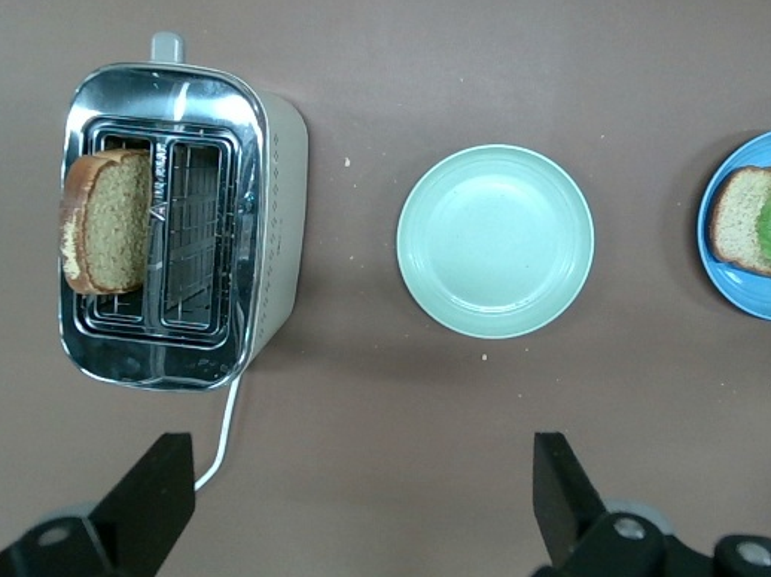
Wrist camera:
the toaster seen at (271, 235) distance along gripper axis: 29.6 cm.
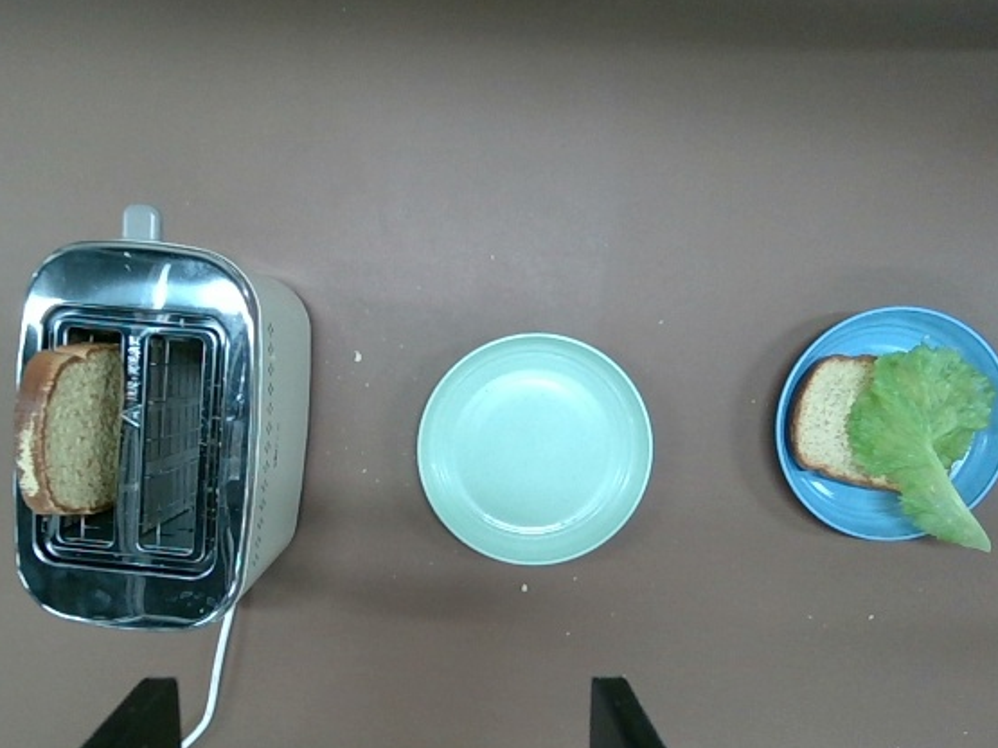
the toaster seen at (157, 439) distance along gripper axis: 29.0 cm.
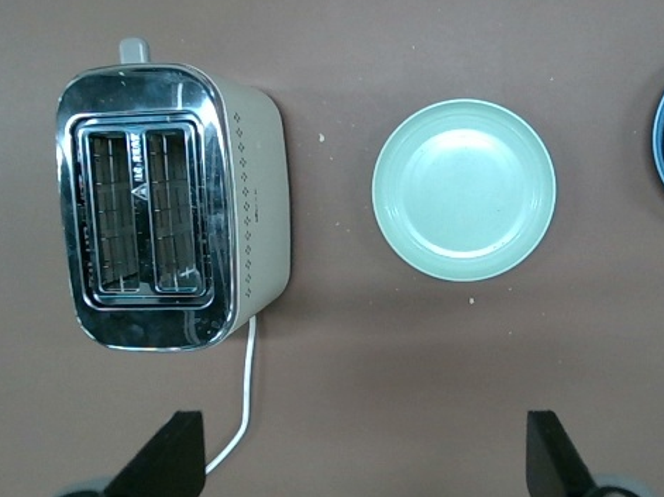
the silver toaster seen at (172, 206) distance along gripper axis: 32.5 cm.
